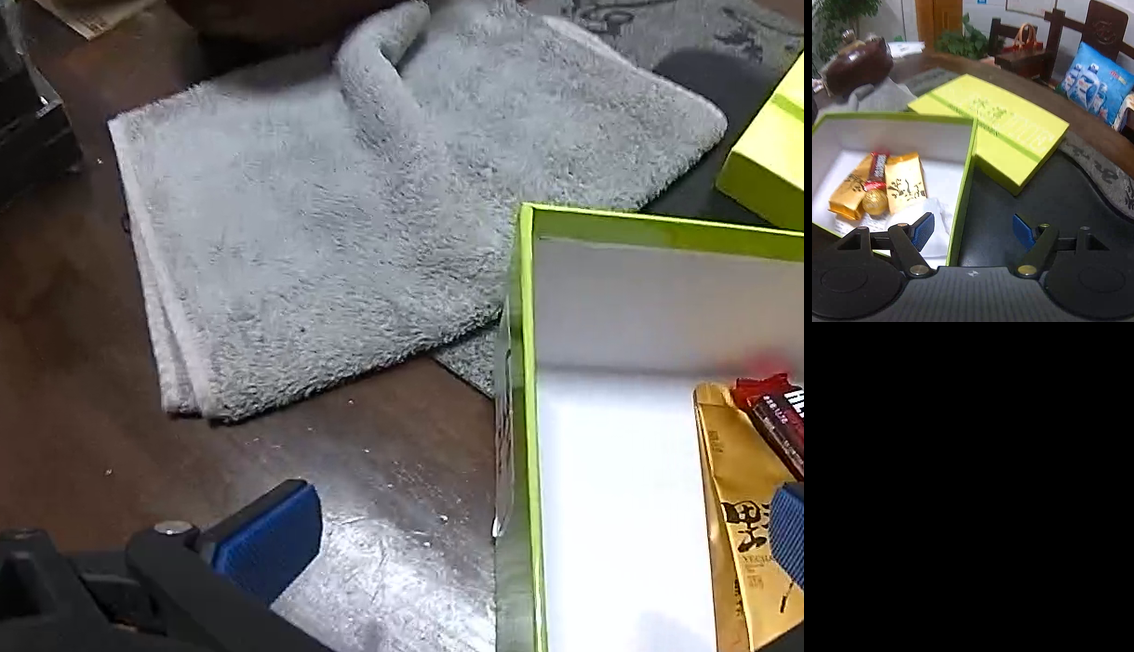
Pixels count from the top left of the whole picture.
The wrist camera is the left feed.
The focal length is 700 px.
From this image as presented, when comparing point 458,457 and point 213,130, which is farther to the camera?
point 213,130

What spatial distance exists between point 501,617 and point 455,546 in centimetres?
3.6

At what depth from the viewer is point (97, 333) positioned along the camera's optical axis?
0.989 feet

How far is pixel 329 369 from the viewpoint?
0.905 ft

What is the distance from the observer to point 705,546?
236 mm

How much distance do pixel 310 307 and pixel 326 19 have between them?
17.6 cm

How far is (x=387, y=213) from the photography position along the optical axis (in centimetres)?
32.0

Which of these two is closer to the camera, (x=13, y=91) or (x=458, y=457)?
(x=458, y=457)

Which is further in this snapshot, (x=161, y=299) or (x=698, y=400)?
(x=161, y=299)

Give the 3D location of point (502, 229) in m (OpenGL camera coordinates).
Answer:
(0.045, 0.044, -0.309)

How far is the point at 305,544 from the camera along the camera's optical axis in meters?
0.131

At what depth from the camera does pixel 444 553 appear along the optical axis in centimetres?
24.4

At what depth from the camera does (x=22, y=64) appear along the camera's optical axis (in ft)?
0.990

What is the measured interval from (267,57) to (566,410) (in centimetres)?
26.5

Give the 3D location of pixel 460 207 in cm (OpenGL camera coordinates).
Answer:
(2.5, 5.3, -30.7)

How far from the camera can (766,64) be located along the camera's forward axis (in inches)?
15.71

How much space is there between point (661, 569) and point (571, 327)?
98 mm
